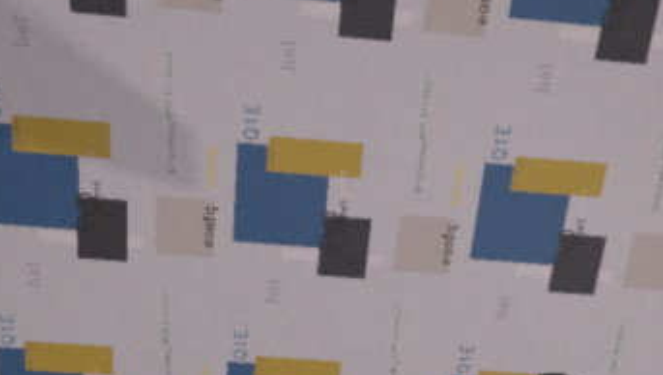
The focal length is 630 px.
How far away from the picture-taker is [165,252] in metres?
0.140

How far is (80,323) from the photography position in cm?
14.5

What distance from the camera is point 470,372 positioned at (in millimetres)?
150

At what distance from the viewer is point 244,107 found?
13.0 cm

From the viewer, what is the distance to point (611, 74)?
12.8cm

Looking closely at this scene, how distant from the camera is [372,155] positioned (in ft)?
0.437

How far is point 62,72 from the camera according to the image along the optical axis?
5.01 inches
